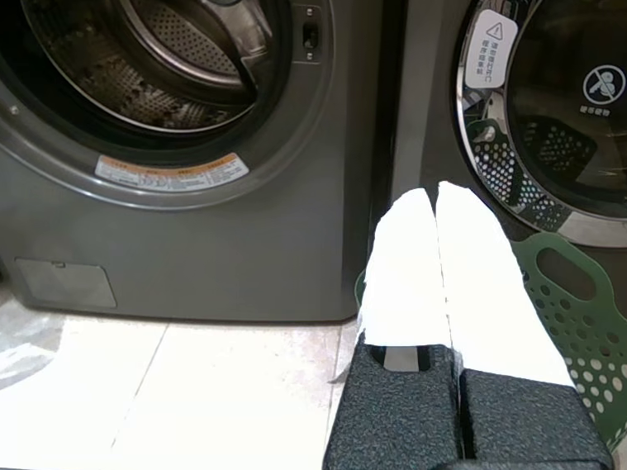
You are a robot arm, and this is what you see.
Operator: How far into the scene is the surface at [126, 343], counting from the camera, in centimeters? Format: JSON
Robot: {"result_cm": 108.4}
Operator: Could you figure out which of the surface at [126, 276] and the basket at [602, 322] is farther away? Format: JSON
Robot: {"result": "surface at [126, 276]"}
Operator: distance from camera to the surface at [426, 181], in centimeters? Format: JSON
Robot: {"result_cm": 79.1}
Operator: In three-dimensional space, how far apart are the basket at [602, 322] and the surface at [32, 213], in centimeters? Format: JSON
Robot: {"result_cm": 91.8}
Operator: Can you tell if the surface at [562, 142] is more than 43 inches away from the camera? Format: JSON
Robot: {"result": false}
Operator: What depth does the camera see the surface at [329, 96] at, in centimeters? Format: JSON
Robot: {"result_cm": 77.0}
